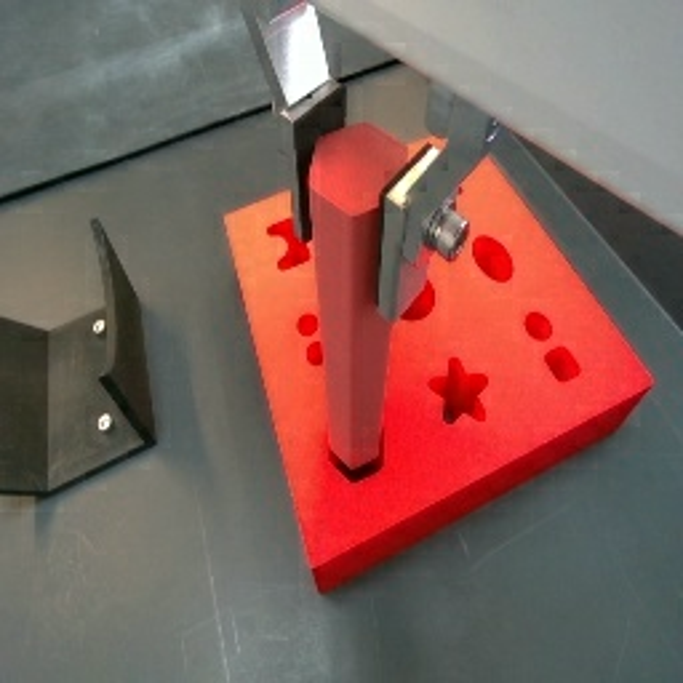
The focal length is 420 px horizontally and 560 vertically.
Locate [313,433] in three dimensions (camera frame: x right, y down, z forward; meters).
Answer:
(-0.012, 0.042, 0.252)

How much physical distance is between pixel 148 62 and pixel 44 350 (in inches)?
10.73

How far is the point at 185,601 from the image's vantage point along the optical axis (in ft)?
0.855

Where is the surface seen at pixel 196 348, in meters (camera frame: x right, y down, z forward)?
(-0.115, 0.004, 0.348)

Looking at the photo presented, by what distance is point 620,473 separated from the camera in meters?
0.280

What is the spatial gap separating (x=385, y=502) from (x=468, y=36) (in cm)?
19.3

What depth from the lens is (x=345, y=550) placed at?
0.728ft

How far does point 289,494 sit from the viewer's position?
28.7 centimetres

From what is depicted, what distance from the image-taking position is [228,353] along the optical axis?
0.344 metres

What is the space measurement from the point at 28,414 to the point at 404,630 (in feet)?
0.951

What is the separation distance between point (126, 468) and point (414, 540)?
0.209 m

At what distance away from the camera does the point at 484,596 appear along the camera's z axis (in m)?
0.253

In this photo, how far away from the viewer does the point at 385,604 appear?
0.832ft

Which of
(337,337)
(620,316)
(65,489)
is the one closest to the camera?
(337,337)

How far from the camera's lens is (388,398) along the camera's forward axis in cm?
26.0

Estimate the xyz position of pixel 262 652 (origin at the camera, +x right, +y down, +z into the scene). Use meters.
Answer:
(-0.042, 0.139, 0.246)

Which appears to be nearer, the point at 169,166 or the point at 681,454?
the point at 681,454

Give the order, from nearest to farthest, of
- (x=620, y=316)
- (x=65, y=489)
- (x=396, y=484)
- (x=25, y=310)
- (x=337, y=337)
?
(x=337, y=337)
(x=396, y=484)
(x=65, y=489)
(x=620, y=316)
(x=25, y=310)

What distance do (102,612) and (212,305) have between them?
19.0 cm

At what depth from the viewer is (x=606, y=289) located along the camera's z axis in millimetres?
351

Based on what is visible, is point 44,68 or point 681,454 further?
point 44,68

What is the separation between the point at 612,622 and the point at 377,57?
0.492 metres

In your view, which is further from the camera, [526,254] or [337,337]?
[526,254]
